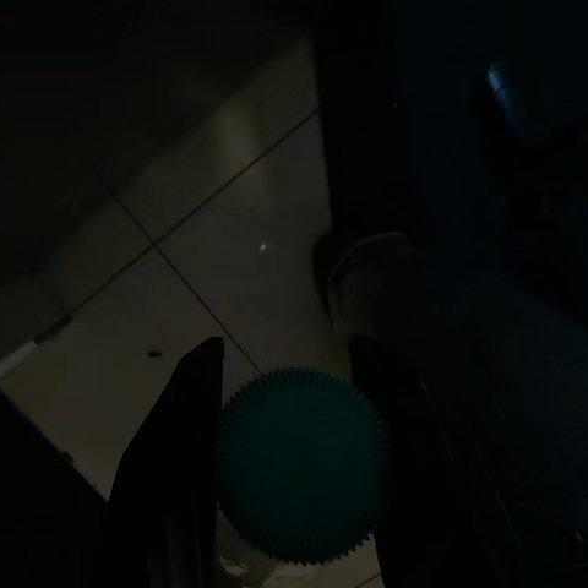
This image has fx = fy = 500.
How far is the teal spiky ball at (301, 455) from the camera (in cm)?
7.5
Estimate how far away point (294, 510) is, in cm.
7.5
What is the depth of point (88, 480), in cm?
71.3
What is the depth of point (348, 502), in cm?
7.4
